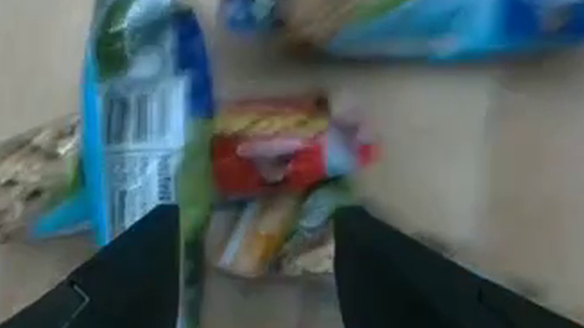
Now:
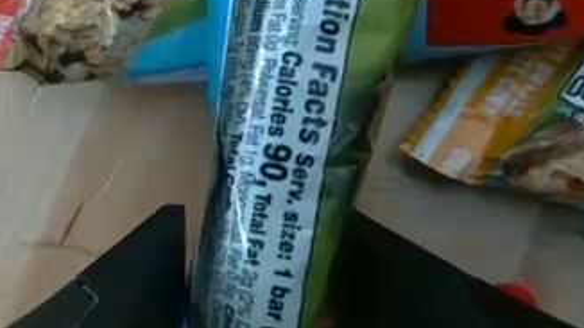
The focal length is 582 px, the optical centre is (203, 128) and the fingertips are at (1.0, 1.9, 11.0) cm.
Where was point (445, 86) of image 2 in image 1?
[236, 218]
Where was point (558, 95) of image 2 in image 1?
[295, 220]
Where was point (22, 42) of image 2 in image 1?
out of view
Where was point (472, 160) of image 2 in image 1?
[253, 263]
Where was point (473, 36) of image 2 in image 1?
[245, 190]
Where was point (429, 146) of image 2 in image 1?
[227, 257]
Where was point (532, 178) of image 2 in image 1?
[286, 270]
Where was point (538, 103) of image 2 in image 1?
[285, 225]
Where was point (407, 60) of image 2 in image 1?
[215, 205]
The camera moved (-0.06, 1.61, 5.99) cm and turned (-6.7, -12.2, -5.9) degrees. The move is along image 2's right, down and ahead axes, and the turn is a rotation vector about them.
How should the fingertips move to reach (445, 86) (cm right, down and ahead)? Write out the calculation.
Match in image 1: (236, 218)
Lens distortion: small
Corrected for the turn = (236, 218) rotated by (6.7, 12.2, 5.9) degrees = (356, 160)
Shift in x = 356 - 445 = -89 px
Pixels from centre = 356 - 203 = 153 px
Depth = (focal length * move right - pixels from centre * move ahead) / shift = (582 * (-0.06) - 153 * 5.99) / (-89) = (-34.92 - 916.47) / (-89) = -951.39 / (-89) = 10.7 cm
Right of the camera = (x - centre x) * depth / focal length = (445 - 203) * 10.7 / 582 = 4.4 cm
Down from the camera = (y - centre y) * depth / focal length = (86 - 128) * 10.7 / 582 = -0.8 cm
Offset = (right, down, depth) - fingertips = (4.4, -0.8, 10.7) - (1.0, 1.9, 11.0) = (3.4, -2.7, -0.3) cm
Between the fingers? no
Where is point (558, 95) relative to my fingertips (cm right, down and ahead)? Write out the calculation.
Match in image 1: (295, 220)
Lens distortion: small
Corrected for the turn = (295, 220) rotated by (6.7, 12.2, 5.9) degrees = (419, 170)
Shift in x = 419 - 558 = -139 px
Pixels from centre = 419 - 203 = 216 px
Depth = (focal length * move right - pixels from centre * move ahead) / shift = (582 * (-0.06) - 216 * 5.99) / (-139) = (-34.92 - 1293.84) / (-139) = -1328.76 / (-139) = 9.6 cm
Right of the camera = (x - centre x) * depth / focal length = (558 - 203) * 9.6 / 582 = 5.9 cm
Down from the camera = (y - centre y) * depth / focal length = (95 - 128) * 9.6 / 582 = -0.5 cm
Offset = (right, down, depth) - fingertips = (5.9, -0.5, 9.6) - (1.0, 1.9, 11.0) = (4.9, -2.4, -1.4) cm
Between the fingers? no
